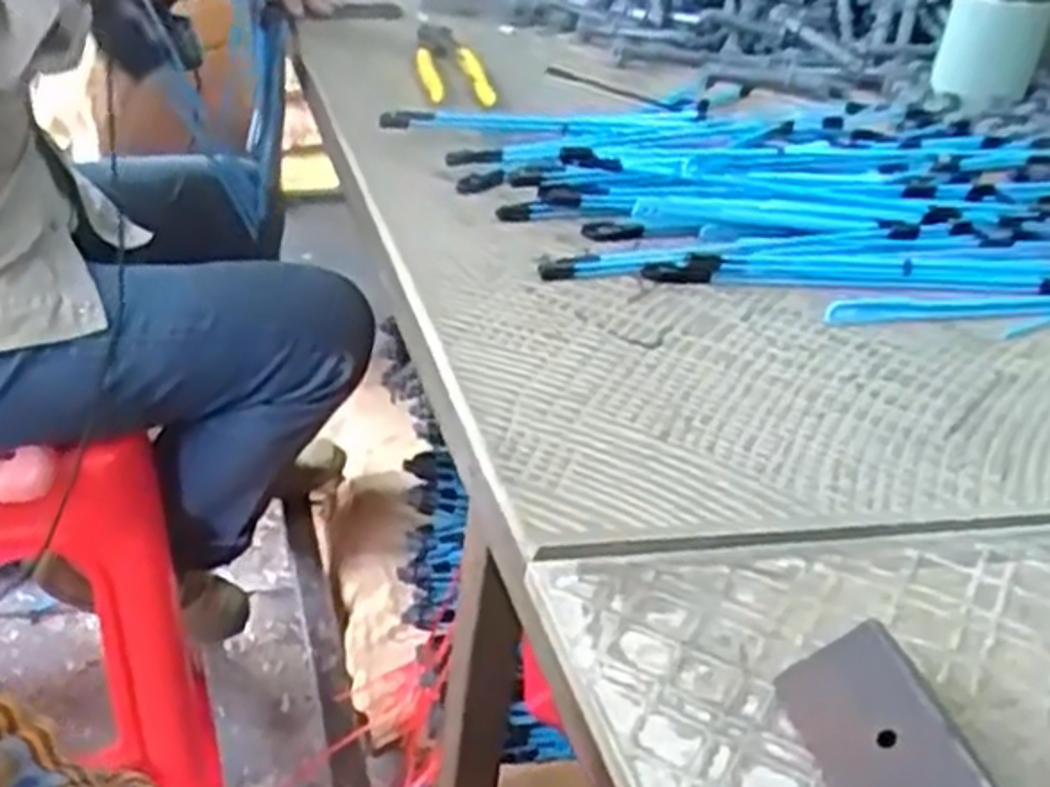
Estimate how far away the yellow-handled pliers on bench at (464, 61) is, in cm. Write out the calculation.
Endpoints: (439, 24), (439, 106)
Real size ≈ 6.2 cm
Size in pixels = 106 − 24 = 82 px
Focal length ≈ 1170 px
Depth = focal length × real size / size in pixels = 1170 × 6.2 / 82 = 88.5 cm
